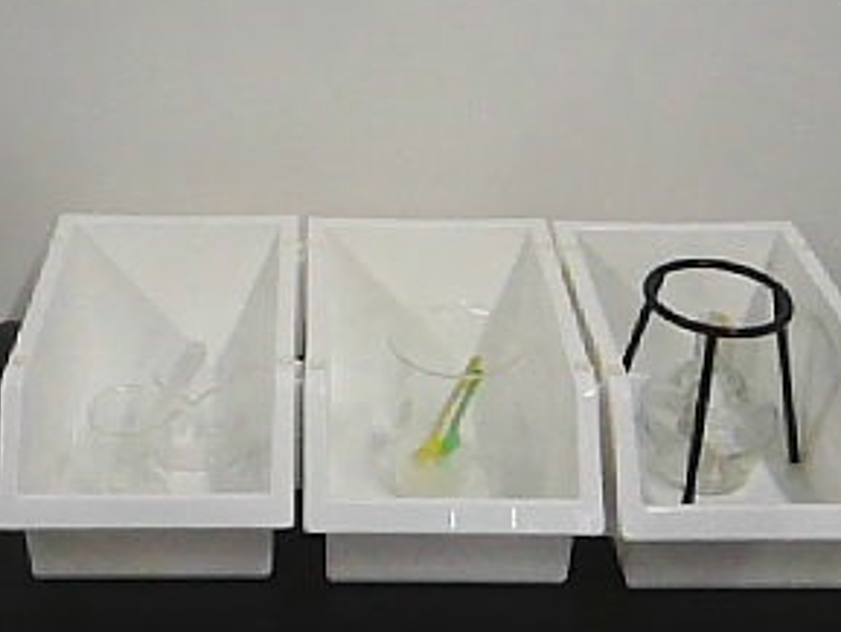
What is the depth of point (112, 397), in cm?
92.9
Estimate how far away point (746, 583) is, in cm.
76.7
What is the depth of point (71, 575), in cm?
77.2
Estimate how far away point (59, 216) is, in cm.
98.1
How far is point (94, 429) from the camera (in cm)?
89.5
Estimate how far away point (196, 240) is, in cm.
91.9
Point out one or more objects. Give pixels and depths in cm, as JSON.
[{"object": "glass beaker in middle bin", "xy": [446, 426], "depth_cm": 83.4}, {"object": "glassware in left bin", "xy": [152, 429], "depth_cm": 87.9}, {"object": "black metal tripod stand", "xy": [653, 278], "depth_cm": 91.0}, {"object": "green plastic spatula", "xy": [452, 444], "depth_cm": 84.7}, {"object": "glass alcohol burner", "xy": [670, 353], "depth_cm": 93.9}]
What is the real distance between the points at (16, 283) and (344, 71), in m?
0.28
